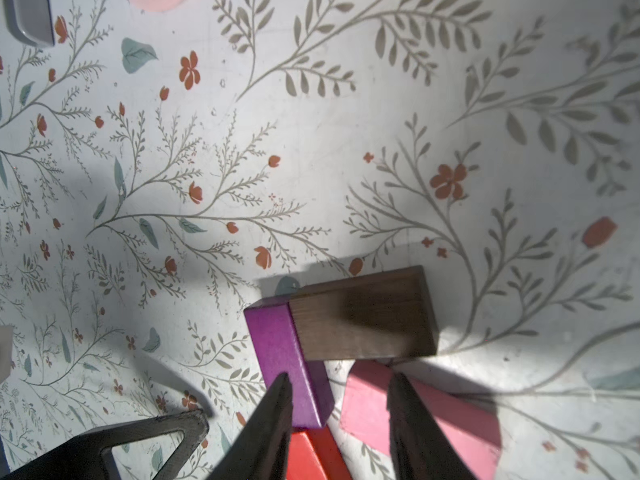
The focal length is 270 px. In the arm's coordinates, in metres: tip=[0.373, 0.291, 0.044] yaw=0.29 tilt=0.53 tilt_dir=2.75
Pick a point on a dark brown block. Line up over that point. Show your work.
Dark brown block: at (359, 317)
Going straight down, the gripper lands at: (364, 358)
Offset right in the picture: about -0.002 m
Offset up in the picture: about 0.016 m
Picture right, in the arm's axes = (cos(yaw), sin(yaw)) = (cos(0.29), sin(0.29)) = (0.958, 0.286)
Picture up, in the arm's axes = (-sin(yaw), cos(yaw)) = (-0.286, 0.958)
Move = offset right * picture right + offset up * picture up = -0.002 * (0.958, 0.286) + 0.016 * (-0.286, 0.958) = (-0.006, 0.015) m
New position = tip + move = (0.373, 0.291) + (-0.006, 0.015) = (0.367, 0.306) m
Distance to move = sqrt((-0.006)^2 + 0.015^2) = 0.016 m
Lined up to begin with (within 0.02 m)? 0.016 < 0.02, so yes
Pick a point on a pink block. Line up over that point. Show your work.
Pink block: at (469, 426)
Going straight down, the gripper lands at: (364, 358)
Offset right in the picture: about 0.041 m
Offset up in the picture: about -0.017 m
Picture right, in the arm's axes = (cos(yaw), sin(yaw)) = (cos(0.29), sin(0.29)) = (0.958, 0.286)
Picture up, in the arm's axes = (-sin(yaw), cos(yaw)) = (-0.286, 0.958)
Move = offset right * picture right + offset up * picture up = 0.041 * (0.958, 0.286) + (-0.017) * (-0.286, 0.958) = (0.044, -0.005) m
New position = tip + move = (0.373, 0.291) + (0.044, -0.005) = (0.417, 0.286) m
Distance to move = sqrt(0.044^2 + (-0.005)^2) = 0.044 m
Lined up to begin with (within 0.02 m)? 0.044 >= 0.02, so no
